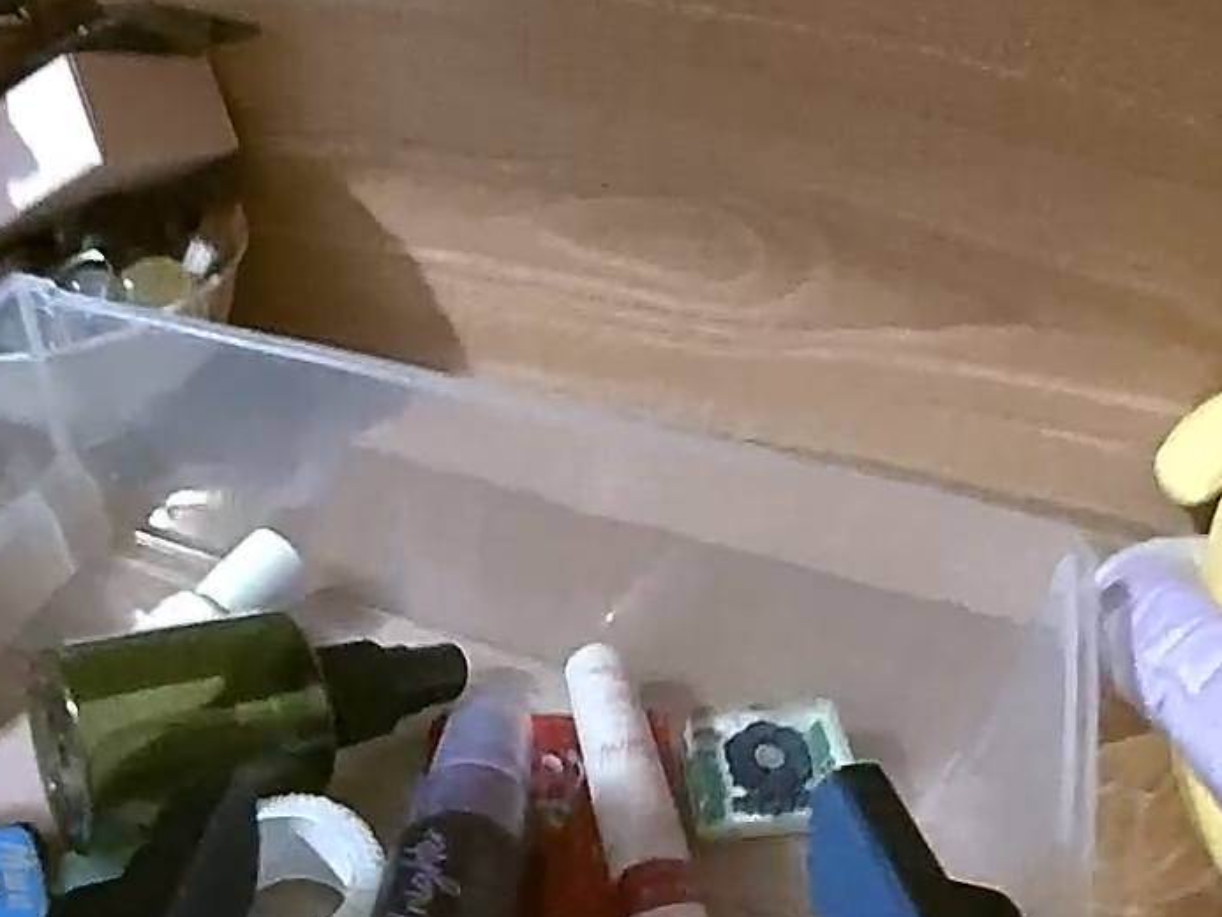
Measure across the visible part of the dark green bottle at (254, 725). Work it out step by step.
Actual size ≈ 3.5 cm
Edge pixels: (228, 619), (272, 793)
Apparent size = √((272 − 228)² + (793 − 619)²) = 179 px
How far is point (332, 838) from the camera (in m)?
0.19
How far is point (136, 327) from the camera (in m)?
0.24
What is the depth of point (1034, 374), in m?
0.29
